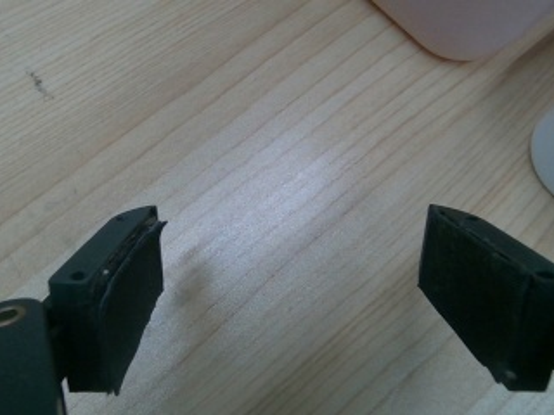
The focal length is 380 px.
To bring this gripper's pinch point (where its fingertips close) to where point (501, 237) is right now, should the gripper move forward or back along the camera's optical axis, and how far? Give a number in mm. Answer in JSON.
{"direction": "back", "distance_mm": 35}

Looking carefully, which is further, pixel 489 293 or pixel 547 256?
pixel 547 256

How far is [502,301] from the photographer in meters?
0.072

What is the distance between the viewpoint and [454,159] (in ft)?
0.447

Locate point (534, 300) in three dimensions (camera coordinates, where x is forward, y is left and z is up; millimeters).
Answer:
(67, -44, -16)

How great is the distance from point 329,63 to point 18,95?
0.398ft

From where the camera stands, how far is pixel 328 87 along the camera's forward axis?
14.3 centimetres

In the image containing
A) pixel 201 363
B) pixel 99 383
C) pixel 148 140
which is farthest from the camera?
pixel 148 140

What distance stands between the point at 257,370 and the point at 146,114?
3.85 inches

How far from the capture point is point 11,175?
12.9cm

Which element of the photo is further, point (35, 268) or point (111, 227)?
point (35, 268)

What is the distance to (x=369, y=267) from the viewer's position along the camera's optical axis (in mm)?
124

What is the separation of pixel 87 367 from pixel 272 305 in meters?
0.064

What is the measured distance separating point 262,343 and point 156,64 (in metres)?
0.111

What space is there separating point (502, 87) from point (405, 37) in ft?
0.134

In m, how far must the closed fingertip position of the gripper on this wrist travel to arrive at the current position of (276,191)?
0.022

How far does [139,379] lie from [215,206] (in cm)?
5.9

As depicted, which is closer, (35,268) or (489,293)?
(489,293)

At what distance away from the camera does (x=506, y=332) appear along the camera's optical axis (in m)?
0.072

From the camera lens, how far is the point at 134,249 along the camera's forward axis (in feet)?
0.252

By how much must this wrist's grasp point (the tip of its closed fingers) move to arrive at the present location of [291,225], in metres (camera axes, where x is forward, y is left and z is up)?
(0.014, -0.003, 0.001)

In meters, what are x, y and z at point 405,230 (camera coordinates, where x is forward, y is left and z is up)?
(0.128, -0.043, -0.008)

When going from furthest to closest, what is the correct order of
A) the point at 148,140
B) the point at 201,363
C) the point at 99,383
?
the point at 148,140 → the point at 201,363 → the point at 99,383

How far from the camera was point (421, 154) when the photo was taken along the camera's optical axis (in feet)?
0.448

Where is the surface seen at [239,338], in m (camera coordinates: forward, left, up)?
(0.117, 0.012, -0.041)

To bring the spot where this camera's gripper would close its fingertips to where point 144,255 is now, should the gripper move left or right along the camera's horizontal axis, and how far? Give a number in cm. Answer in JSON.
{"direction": "left", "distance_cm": 3.2}

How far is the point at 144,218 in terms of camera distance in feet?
0.282
